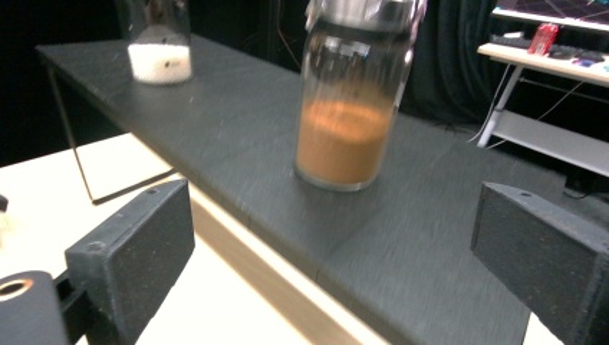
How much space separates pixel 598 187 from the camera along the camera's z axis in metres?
1.680

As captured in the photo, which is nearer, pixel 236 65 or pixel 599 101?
pixel 236 65

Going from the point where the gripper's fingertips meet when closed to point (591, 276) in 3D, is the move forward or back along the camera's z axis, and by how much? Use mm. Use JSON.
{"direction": "back", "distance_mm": 53}

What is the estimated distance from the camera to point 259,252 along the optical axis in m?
0.385

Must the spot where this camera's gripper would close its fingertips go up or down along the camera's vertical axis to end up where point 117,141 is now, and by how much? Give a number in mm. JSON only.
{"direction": "up", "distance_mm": 61}

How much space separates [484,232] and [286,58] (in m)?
2.281

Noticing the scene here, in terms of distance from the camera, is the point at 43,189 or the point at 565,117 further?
the point at 565,117

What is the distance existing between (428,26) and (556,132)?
3.356ft

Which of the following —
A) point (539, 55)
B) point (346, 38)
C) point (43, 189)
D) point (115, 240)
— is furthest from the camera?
point (539, 55)

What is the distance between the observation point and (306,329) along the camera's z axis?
311 millimetres

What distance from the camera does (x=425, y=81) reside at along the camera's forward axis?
7.392 feet

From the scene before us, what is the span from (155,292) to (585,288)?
0.090 meters

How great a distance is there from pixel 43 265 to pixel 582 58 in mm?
2230

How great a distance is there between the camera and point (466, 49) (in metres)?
2.053

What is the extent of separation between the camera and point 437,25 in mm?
2050

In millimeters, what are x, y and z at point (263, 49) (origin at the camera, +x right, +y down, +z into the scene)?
(-249, -758, 1928)

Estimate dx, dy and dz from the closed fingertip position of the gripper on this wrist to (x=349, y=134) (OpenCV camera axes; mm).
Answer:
(26, -35, 123)

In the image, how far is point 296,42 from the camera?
218.1cm

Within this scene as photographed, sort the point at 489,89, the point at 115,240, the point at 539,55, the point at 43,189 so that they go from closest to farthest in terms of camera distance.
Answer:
1. the point at 115,240
2. the point at 43,189
3. the point at 539,55
4. the point at 489,89

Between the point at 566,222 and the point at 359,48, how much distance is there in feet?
0.550

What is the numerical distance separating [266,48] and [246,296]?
182.9 centimetres

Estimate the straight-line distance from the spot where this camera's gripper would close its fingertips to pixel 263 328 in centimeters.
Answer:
24.9

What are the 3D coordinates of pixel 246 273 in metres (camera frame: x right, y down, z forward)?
(-0.066, 0.116, 0.357)

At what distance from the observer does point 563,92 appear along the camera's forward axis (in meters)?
1.750

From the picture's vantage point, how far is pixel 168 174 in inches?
19.38

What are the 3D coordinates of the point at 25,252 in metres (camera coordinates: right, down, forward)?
(-0.313, 0.090, 0.348)

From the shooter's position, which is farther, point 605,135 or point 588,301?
point 605,135
